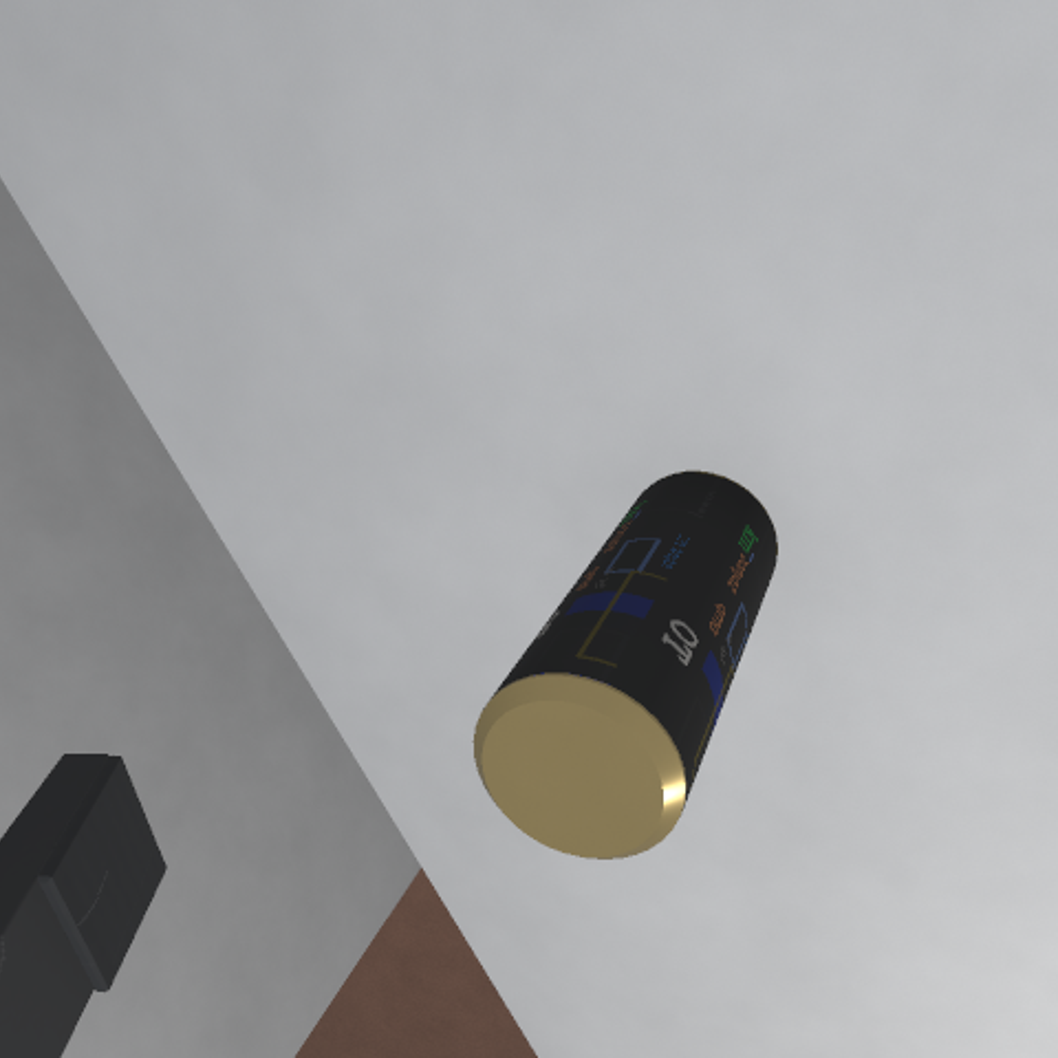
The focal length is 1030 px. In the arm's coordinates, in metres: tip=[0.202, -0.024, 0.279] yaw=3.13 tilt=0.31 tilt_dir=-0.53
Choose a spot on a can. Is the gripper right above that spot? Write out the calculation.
Can: pixel (631, 673)
Where the gripper would land: (863, 314)
Offset right in the picture ~ -0.035 m
Offset up in the picture ~ -0.057 m
Picture right, in the arm's axes = (cos(yaw), sin(yaw)) = (cos(3.13), sin(3.13)) = (-1.000, 0.012)
Picture up, in the arm's axes = (-sin(yaw), cos(yaw)) = (-0.012, -1.000)
Move = offset right * picture right + offset up * picture up = -0.035 * (-1.000, 0.012) + (-0.057) * (-0.012, -1.000) = (0.036, 0.057) m
Target = tip + move = (0.202, -0.024) + (0.036, 0.057) = (0.238, 0.033) m
Distance to move = sqrt(0.036**2 + 0.057**2) = 0.067 m
Lined up (within 0.02 m)? 0.067 >= 0.02, so no
